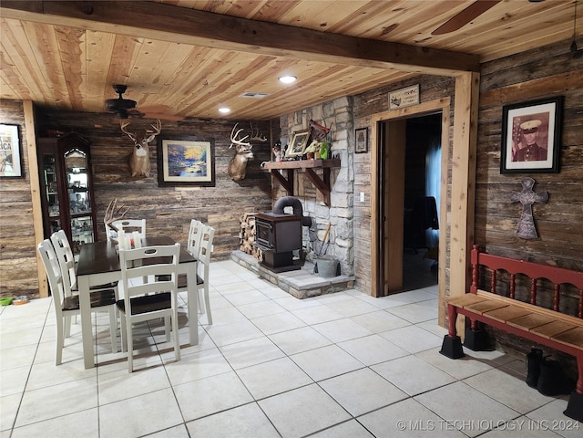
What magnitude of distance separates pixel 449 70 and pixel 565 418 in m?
2.42

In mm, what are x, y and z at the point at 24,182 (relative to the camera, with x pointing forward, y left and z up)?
(4520, 3146, 434)

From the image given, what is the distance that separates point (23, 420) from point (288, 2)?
286 cm

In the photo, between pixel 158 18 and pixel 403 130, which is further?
pixel 403 130

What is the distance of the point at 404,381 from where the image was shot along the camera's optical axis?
267cm

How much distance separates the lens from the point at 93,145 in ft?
18.2

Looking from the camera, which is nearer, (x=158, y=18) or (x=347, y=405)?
(x=158, y=18)

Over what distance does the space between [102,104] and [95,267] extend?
2.80 metres

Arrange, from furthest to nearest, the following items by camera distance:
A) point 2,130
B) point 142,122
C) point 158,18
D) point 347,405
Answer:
1. point 142,122
2. point 2,130
3. point 347,405
4. point 158,18

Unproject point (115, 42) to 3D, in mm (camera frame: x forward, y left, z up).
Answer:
(2646, 1215, 1215)

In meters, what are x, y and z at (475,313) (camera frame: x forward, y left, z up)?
(2.81, -1.34, -0.69)

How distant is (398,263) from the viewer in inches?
185

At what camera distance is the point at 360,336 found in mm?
3428

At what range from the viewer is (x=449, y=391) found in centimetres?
254

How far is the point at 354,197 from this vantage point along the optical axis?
4691 millimetres

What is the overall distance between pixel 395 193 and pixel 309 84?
161 centimetres

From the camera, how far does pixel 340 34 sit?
8.04ft

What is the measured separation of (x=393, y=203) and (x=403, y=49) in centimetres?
214

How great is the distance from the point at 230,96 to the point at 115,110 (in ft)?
4.21

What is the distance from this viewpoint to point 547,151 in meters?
2.67

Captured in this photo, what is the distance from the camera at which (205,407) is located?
241 centimetres

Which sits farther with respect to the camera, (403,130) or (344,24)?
(403,130)

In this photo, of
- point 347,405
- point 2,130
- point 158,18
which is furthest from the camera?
point 2,130
